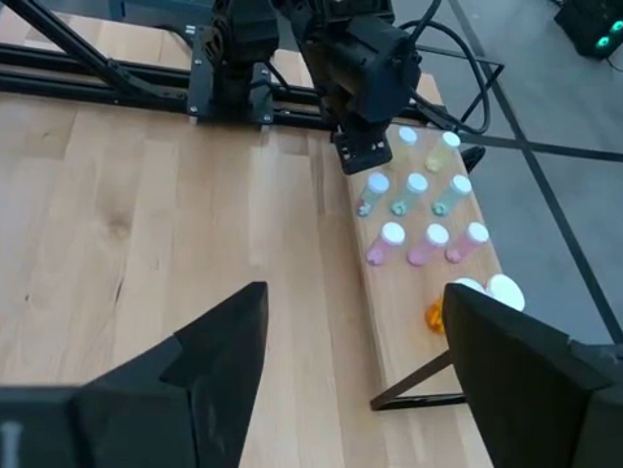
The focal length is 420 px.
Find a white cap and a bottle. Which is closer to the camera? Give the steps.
White cap: at (499, 287), depth ≈ 45.5 cm
Bottle: at (414, 189), depth ≈ 51.8 cm
Depths: 45.5 < 51.8
Closer: white cap
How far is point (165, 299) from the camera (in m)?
0.475
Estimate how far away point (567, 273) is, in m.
1.847
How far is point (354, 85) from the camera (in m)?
0.361
